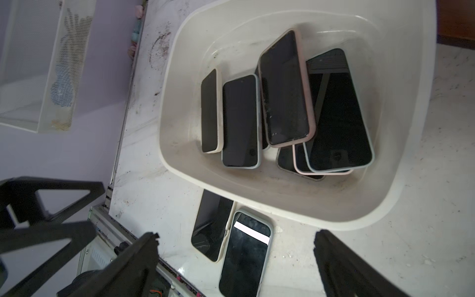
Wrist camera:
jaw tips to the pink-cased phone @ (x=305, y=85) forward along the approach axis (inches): 6.7
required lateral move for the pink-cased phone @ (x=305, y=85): right
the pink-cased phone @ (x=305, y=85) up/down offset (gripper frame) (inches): up 2.2
